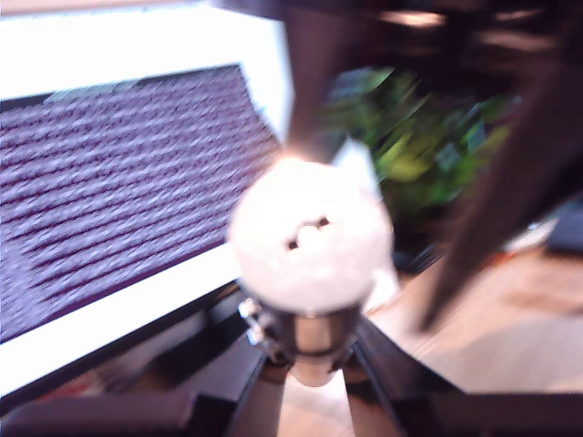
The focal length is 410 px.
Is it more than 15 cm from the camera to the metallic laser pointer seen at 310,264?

No

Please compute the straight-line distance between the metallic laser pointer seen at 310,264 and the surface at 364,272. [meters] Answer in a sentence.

The estimated distance from the surface at 364,272 to the metallic laser pointer seen at 310,264 is 0.009 m.

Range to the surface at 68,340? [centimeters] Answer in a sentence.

The distance between the lens and the surface at 68,340 is 38.2 cm.

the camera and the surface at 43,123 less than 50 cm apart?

Yes

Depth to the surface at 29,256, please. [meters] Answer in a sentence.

From the lens, the surface at 29,256 is about 0.357 m away.

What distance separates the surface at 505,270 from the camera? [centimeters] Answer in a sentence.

Looking through the camera, the surface at 505,270 is about 64.0 cm away.

